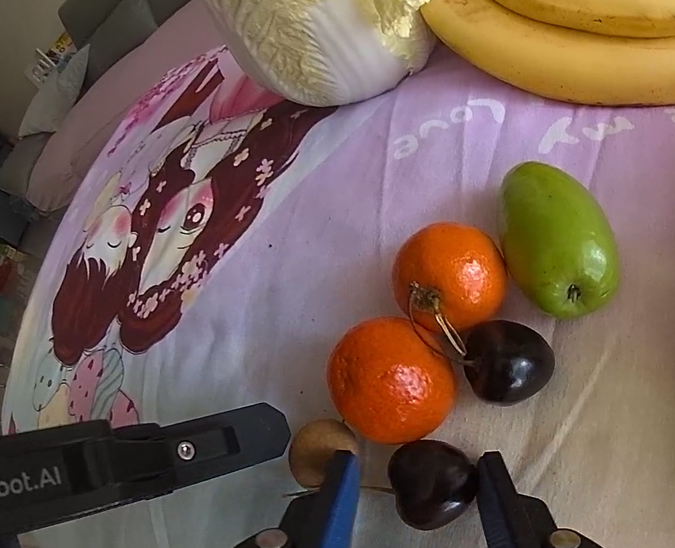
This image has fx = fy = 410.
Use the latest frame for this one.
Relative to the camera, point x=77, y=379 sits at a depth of 11.3 in.
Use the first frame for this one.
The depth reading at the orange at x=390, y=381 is 4.3 in.
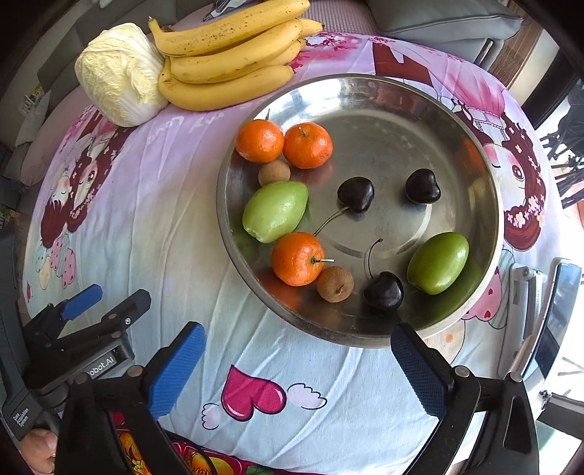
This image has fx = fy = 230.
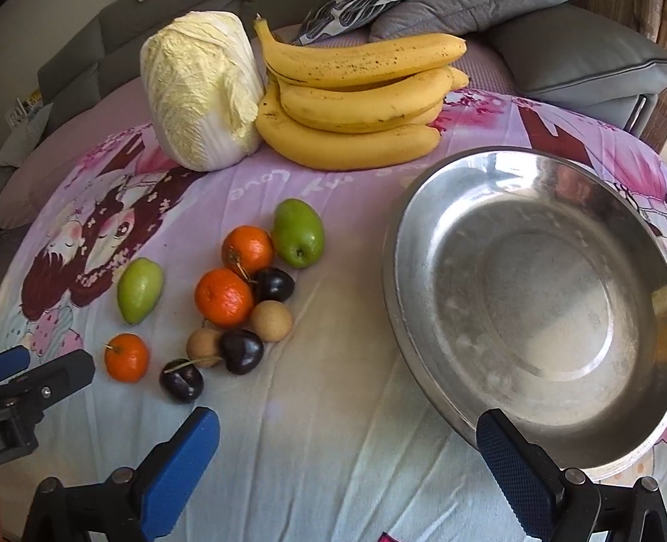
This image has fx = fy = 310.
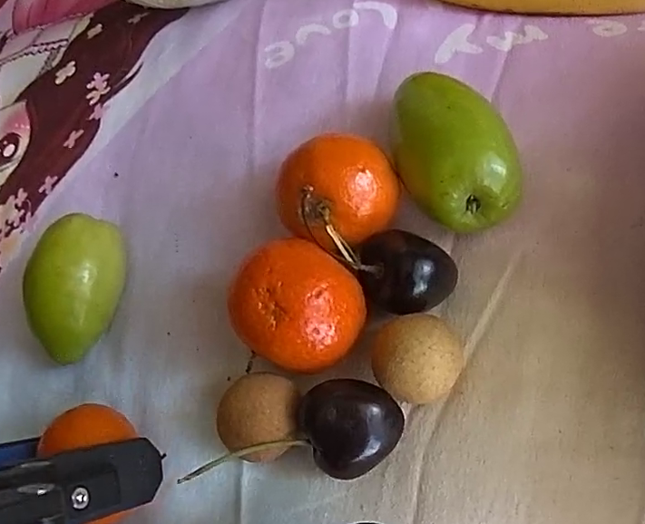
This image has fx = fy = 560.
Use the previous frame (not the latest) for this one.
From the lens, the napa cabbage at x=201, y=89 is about 8.1 in away.
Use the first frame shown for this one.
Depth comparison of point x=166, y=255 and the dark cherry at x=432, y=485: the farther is point x=166, y=255.
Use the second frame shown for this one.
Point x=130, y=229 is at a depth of 7.9 in.
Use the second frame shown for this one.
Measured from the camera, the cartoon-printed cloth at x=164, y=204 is 7.9 in away.
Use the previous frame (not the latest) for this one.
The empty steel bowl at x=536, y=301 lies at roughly 6.9 in from the camera.
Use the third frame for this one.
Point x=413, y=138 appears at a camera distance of 10.1 in.
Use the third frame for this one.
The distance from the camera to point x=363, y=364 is 6.8 in.
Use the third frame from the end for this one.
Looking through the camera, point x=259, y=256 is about 6.4 in away.
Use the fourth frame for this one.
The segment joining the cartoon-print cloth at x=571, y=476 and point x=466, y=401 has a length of 1.5 in.
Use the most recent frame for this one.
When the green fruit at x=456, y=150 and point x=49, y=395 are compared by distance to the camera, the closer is the green fruit at x=456, y=150.
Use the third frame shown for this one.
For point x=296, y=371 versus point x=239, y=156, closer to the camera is point x=296, y=371.
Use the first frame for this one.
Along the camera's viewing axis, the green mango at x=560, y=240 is 4.2 in out.
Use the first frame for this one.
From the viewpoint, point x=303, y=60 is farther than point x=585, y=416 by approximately 3.4 in.
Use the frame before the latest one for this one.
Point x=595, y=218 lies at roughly 7.5 in from the camera.
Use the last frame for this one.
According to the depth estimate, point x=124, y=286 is 8.0 in from the camera.
